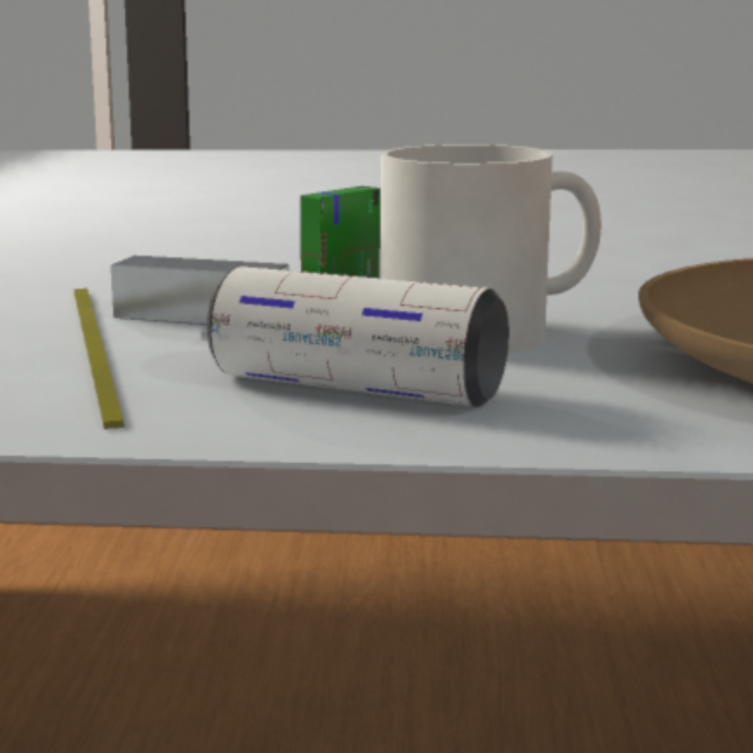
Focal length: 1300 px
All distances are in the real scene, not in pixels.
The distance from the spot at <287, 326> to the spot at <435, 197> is 0.114 meters.
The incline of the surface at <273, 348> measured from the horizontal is 81°.
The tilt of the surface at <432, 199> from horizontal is 90°.
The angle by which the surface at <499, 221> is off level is 90°.
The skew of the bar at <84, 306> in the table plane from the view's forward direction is 15°.
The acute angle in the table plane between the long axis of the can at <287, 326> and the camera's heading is 67°.
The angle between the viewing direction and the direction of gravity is 74°.
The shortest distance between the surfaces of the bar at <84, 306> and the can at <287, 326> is 0.048 meters.
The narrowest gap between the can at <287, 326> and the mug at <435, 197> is 0.045 meters.
